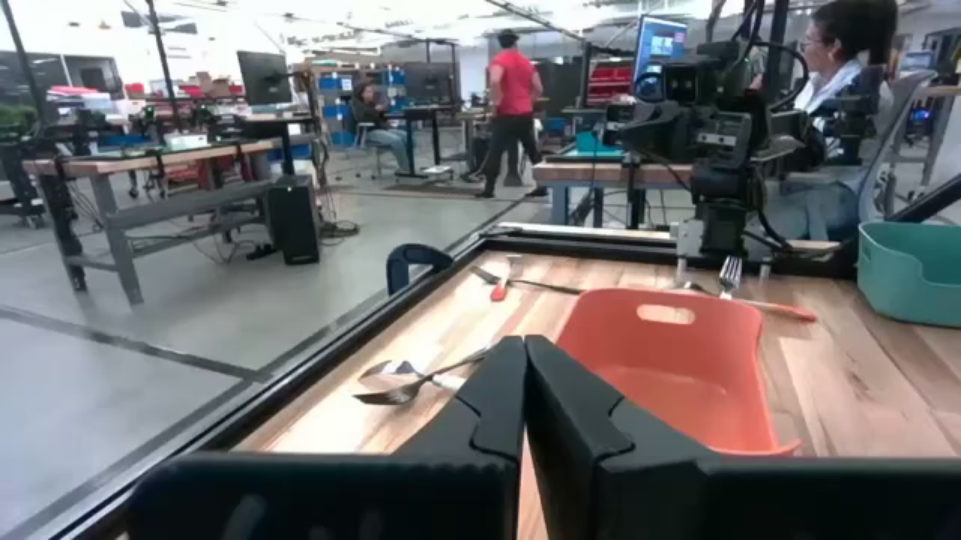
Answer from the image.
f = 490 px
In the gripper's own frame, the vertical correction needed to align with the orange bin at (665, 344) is 14.9 centimetres down.
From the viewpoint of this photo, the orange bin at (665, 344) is 42.8 centimetres away.
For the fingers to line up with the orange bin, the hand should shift 15.0 centimetres right.
